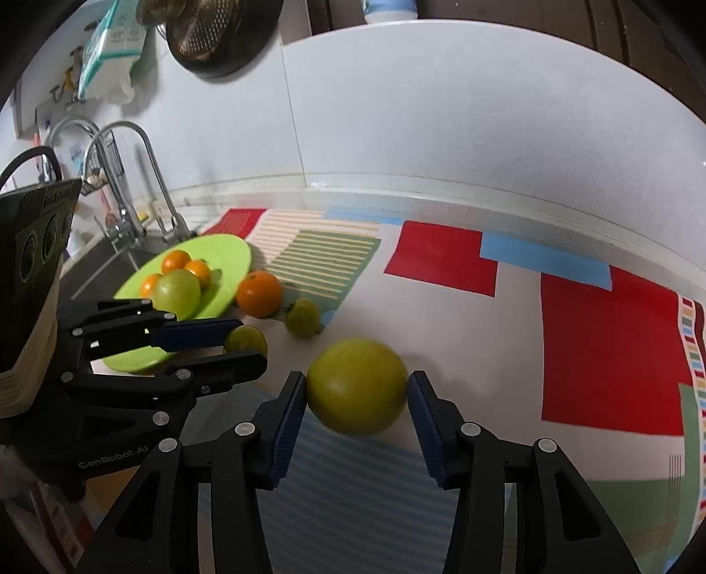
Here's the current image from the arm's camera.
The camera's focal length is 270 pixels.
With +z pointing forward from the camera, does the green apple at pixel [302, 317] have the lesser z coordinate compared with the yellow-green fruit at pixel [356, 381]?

no

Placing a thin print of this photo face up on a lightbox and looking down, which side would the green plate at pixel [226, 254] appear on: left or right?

left

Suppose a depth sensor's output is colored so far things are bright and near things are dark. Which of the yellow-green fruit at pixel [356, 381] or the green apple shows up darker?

the yellow-green fruit

